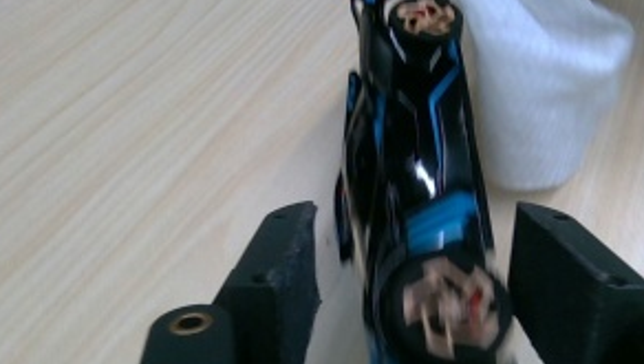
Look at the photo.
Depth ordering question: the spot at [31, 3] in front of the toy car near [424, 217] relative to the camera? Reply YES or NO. NO
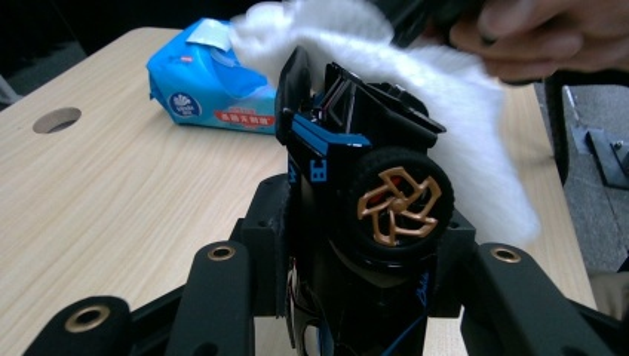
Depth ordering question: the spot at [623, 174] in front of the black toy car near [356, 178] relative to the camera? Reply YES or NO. NO
